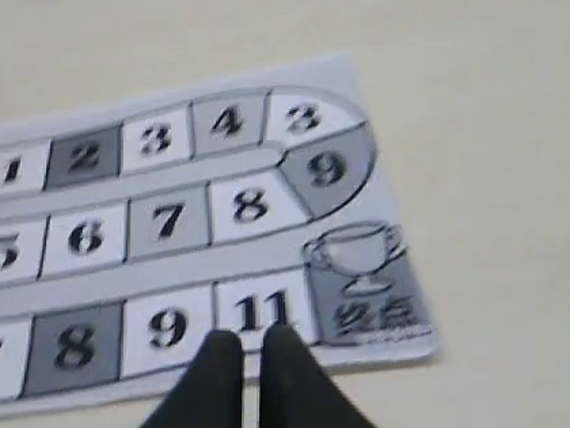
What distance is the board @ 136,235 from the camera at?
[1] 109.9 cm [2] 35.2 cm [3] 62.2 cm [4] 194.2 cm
2

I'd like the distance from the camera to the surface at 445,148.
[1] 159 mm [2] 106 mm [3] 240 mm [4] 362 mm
4

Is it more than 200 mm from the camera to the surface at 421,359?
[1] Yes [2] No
1

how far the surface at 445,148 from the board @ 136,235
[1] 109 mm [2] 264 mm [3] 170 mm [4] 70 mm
3

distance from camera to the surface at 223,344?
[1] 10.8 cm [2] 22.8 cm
1

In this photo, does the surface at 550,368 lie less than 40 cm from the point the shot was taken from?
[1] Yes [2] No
1

